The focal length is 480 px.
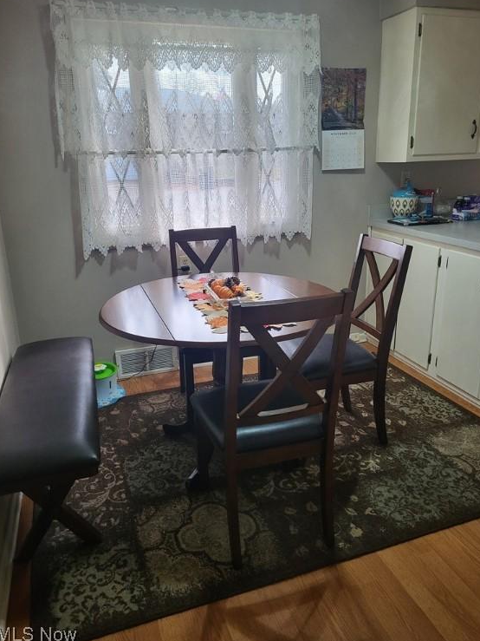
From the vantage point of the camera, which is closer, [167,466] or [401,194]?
[167,466]

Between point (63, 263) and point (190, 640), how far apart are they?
215cm

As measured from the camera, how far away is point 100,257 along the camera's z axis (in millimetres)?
2936

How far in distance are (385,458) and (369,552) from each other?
58cm

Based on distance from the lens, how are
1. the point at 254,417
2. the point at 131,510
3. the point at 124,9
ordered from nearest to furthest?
the point at 254,417 → the point at 131,510 → the point at 124,9

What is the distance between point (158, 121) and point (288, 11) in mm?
1062

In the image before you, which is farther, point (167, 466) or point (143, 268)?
point (143, 268)

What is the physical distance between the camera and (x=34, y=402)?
179 cm

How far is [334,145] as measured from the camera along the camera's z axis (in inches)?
126

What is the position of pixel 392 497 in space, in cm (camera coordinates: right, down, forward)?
(63, 73, 197)

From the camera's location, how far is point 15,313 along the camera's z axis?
283 cm

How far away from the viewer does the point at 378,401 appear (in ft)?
7.57

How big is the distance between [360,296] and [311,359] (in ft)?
5.17

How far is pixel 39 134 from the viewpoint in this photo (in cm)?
264

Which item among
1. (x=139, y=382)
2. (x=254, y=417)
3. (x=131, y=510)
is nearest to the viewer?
(x=254, y=417)

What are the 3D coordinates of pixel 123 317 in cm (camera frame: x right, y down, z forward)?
(-48, -1, 198)

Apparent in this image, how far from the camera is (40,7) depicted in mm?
2488

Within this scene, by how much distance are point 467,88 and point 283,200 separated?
4.38 feet

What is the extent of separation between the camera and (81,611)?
4.96 ft

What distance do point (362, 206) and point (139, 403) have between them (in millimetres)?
2040

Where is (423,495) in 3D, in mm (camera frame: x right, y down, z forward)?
(759, 725, 1980)

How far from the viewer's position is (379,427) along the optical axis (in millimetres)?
2315

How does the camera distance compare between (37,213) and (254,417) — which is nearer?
(254,417)
